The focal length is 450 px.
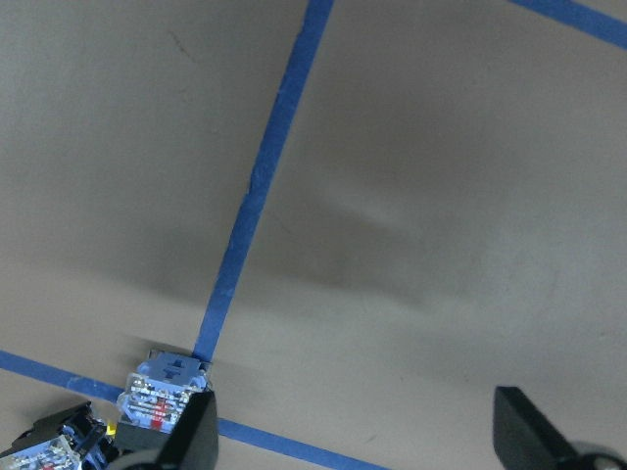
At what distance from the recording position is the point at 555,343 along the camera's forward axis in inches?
8.95

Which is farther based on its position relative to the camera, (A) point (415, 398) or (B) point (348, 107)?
(A) point (415, 398)

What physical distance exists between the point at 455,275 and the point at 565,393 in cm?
8.8

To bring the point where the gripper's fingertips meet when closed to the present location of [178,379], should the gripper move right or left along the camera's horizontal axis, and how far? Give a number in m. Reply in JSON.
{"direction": "left", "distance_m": 0.074}

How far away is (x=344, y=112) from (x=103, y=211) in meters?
0.12

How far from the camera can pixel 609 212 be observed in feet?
0.70

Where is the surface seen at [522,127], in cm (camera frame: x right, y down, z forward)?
(9.3, -4.9, 20.4)

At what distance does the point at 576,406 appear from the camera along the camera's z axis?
0.23 meters

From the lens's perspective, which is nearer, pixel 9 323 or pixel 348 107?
pixel 348 107

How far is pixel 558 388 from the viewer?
0.764ft

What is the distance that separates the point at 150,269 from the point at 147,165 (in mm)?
49

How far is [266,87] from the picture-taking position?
19.9 cm

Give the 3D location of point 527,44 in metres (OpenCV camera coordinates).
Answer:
(0.092, -0.083, 0.197)

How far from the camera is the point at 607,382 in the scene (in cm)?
23.2

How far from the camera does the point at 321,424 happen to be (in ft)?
0.77

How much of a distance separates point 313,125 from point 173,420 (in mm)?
145

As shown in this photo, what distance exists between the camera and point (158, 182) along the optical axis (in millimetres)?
208

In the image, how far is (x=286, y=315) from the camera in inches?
8.75

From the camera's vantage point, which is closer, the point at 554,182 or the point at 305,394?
the point at 554,182

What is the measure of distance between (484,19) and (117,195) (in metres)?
0.18

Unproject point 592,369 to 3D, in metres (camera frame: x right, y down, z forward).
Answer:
(0.141, 0.068, 0.231)

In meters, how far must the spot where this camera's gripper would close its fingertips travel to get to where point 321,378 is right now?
0.07

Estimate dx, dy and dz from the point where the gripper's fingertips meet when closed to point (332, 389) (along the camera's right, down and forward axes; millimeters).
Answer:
(-4, 20, 71)

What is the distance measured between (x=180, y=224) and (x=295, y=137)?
0.07m

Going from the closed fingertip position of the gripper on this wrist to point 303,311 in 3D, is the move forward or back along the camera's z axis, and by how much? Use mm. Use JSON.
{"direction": "forward", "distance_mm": 62}
